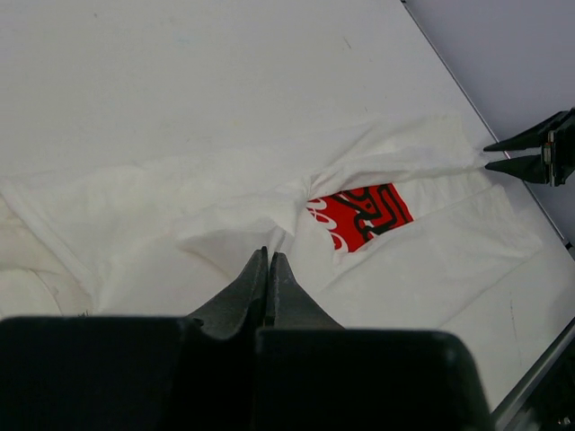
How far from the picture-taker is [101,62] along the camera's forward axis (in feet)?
1.137

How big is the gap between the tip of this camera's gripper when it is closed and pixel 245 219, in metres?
0.171

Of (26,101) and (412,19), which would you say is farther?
(412,19)

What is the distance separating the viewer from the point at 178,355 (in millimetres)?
36

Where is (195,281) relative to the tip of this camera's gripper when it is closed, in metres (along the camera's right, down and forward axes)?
(-0.070, 0.035, 0.143)

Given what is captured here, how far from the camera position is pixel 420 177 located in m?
0.497

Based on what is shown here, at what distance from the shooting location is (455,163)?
21.61 inches

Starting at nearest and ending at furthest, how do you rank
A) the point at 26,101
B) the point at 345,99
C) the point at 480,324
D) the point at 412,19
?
the point at 26,101
the point at 480,324
the point at 345,99
the point at 412,19

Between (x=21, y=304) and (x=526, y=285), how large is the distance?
59.0cm

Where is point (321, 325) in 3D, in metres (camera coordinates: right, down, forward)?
(0.008, 0.024, 0.077)

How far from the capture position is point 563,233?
26.09 inches

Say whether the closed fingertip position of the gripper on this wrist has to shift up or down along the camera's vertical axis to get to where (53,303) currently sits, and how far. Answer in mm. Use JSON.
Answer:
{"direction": "down", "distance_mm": 43}

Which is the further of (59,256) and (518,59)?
(518,59)

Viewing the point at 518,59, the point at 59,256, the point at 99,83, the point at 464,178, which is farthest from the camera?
the point at 518,59

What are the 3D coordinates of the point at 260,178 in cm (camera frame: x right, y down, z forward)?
(-2.7, -4.1, 36.5)

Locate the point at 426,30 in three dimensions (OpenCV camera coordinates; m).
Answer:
(0.313, -0.418, 0.778)

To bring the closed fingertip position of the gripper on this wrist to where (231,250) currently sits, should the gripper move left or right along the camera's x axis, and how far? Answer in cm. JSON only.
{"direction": "left", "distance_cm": 4.1}

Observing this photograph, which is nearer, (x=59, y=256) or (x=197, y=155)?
(x=59, y=256)

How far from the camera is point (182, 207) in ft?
1.035

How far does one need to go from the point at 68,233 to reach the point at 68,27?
0.222m

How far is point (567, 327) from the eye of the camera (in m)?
0.504

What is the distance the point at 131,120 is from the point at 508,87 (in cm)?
69.6

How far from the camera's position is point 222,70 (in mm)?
415

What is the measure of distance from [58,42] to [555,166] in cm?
61.3

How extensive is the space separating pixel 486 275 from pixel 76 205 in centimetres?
48.1

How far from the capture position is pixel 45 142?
29.0 cm

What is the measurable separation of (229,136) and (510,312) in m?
0.425
